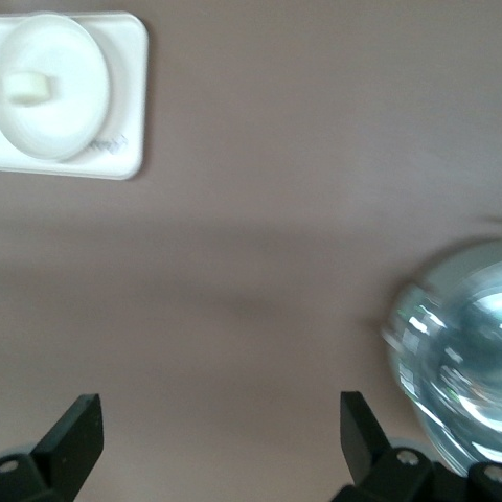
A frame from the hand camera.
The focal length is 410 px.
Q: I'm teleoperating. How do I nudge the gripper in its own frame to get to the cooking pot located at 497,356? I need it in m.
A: Right by 0.289 metres, down by 0.087 metres and forward by 0.269 metres
